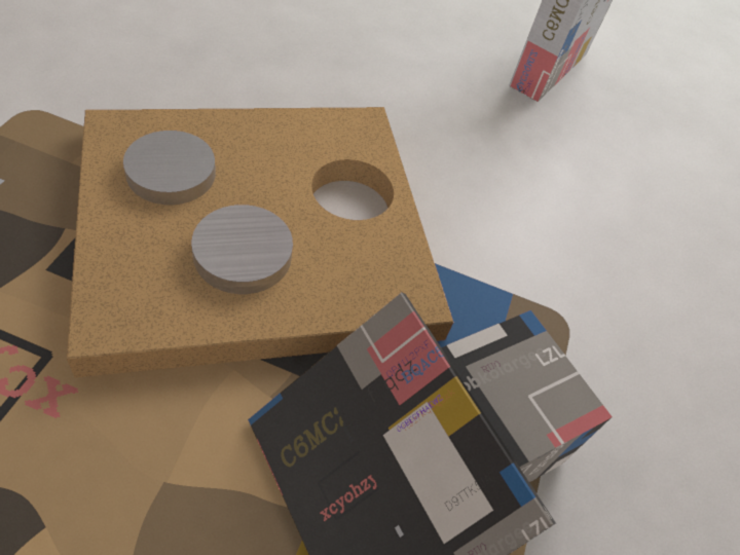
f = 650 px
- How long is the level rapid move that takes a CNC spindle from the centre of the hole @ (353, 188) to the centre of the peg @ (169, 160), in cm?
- 8 centimeters.
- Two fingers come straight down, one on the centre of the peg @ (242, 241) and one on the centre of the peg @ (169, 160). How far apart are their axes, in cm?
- 5 centimeters.
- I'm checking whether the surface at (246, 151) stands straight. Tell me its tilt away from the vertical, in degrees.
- 90°.
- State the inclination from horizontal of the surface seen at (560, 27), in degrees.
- 90°.
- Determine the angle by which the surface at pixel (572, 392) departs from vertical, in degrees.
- 90°.
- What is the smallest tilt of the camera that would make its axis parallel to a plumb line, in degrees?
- 38°.
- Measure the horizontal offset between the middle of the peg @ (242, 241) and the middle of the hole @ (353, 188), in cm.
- 6 centimeters.
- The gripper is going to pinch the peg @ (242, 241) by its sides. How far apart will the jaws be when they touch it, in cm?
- 4 centimeters.
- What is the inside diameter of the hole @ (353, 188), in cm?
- 4 centimeters.
